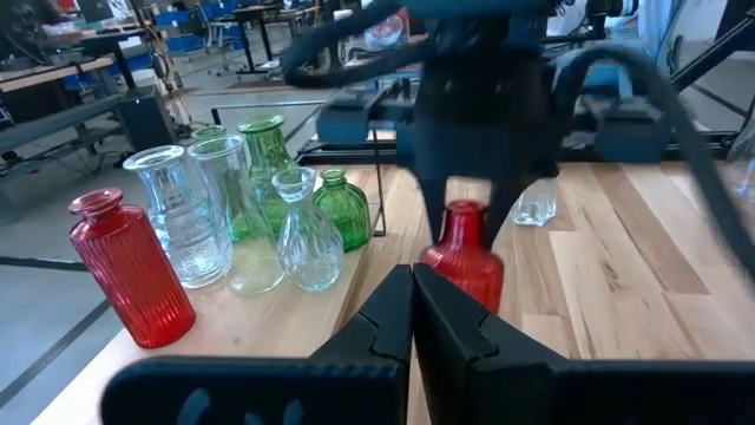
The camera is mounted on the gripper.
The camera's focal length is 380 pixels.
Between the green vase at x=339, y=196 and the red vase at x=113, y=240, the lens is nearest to the red vase.
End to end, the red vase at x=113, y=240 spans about 13.6 cm.
